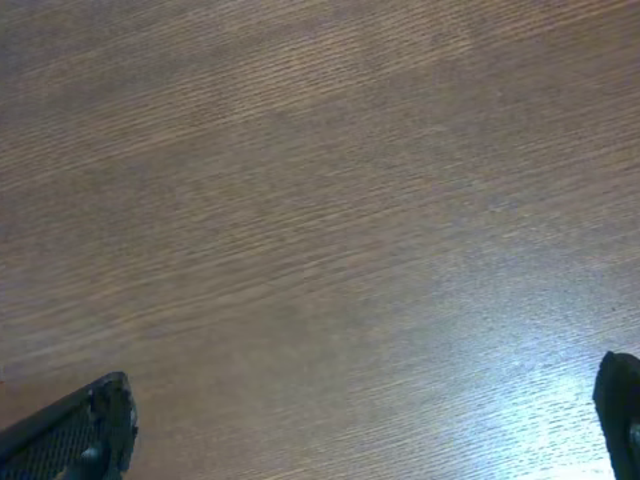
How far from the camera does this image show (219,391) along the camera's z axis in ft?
0.833

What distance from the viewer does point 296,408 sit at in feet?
0.829

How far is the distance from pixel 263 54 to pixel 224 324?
155mm

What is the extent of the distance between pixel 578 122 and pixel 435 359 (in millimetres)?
159

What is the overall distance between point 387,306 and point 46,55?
0.238m

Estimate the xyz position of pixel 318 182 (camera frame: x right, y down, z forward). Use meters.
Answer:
(-0.001, -0.033, 0.245)

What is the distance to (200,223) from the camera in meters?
0.249

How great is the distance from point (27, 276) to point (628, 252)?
34.7 centimetres

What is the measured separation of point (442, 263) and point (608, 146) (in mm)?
118

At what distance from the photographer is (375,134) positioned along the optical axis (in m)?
0.243

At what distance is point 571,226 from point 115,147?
0.866 feet

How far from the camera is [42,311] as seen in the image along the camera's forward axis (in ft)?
0.836

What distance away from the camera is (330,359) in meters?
0.251

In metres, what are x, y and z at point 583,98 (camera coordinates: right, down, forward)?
(0.151, -0.081, 0.238)

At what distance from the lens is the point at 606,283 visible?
0.243 metres

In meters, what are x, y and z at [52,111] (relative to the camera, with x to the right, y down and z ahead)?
(-0.149, -0.072, 0.248)

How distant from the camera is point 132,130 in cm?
24.8

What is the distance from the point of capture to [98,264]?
25.2cm
